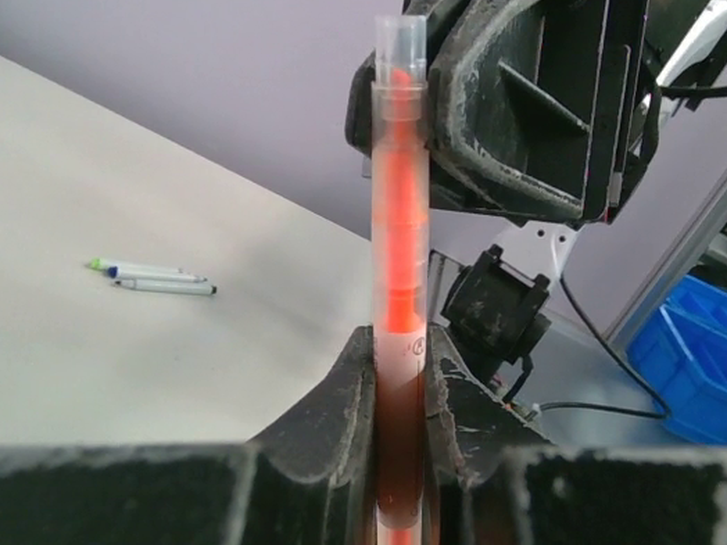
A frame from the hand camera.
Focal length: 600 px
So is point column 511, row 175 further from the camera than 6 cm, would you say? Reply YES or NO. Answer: YES
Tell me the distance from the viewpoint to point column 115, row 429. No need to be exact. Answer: 40 cm
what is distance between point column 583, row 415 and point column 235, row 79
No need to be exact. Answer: 62 cm
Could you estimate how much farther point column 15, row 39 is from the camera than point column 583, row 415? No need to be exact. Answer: 19 cm
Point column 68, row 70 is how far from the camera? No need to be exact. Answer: 86 cm
